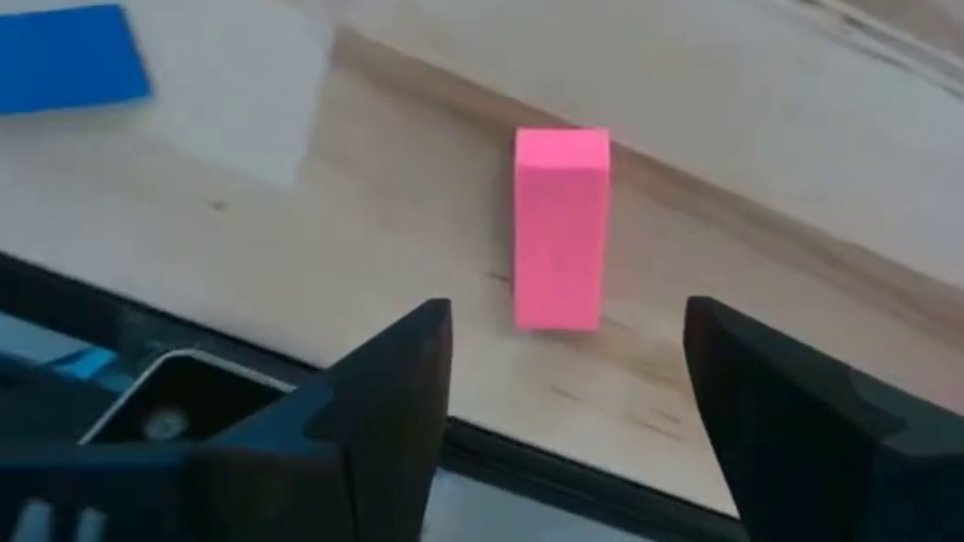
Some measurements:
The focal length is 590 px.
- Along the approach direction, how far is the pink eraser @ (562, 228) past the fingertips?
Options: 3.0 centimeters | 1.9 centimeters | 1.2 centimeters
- 3.0 centimeters
